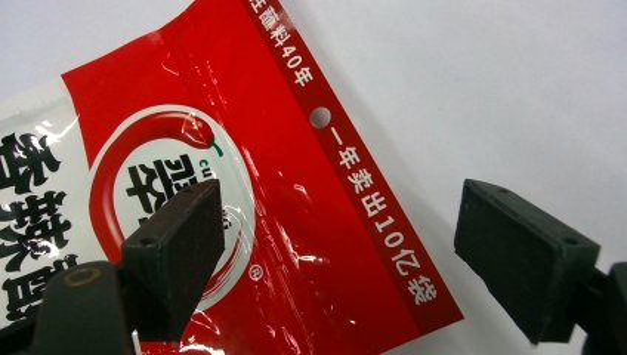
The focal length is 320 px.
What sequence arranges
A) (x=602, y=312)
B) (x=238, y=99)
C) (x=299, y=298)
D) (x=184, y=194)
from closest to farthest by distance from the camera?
(x=602, y=312) < (x=184, y=194) < (x=299, y=298) < (x=238, y=99)

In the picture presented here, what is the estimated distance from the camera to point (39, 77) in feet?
0.479

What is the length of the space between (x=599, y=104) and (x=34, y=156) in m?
0.234

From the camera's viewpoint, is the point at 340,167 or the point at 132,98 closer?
the point at 340,167

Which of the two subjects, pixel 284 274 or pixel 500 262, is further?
pixel 284 274

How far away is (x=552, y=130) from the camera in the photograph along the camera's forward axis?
0.130 m

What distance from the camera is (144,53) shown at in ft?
0.471

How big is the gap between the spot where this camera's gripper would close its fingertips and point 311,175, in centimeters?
1.2

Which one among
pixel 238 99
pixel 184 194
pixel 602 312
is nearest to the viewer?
pixel 602 312

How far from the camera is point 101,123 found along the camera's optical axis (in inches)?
5.35

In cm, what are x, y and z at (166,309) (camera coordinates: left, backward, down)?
(2.9, -6.2, 2.6)

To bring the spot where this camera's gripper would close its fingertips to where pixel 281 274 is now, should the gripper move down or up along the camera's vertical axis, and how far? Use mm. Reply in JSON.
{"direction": "down", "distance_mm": 27}

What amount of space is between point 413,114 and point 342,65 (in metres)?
0.038

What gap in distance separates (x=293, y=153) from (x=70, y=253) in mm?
92

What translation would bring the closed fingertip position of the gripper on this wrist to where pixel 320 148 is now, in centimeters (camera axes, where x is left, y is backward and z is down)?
(0.6, -0.3, -1.7)

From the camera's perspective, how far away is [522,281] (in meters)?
0.070

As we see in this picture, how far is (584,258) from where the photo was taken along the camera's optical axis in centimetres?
6.1

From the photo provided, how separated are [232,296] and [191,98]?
8.2 centimetres

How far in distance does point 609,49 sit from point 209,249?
0.588 feet

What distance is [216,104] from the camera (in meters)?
0.132

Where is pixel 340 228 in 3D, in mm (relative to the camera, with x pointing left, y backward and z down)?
(-9, -108, 17)

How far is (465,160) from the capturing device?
129 millimetres

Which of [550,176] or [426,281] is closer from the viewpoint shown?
[426,281]

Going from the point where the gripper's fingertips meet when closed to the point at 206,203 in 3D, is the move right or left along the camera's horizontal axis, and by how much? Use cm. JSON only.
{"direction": "left", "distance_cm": 3.6}

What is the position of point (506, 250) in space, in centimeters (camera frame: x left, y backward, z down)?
(-4.5, -7.4, 1.7)

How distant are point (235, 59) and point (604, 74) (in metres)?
0.155

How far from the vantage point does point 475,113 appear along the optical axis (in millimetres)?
133
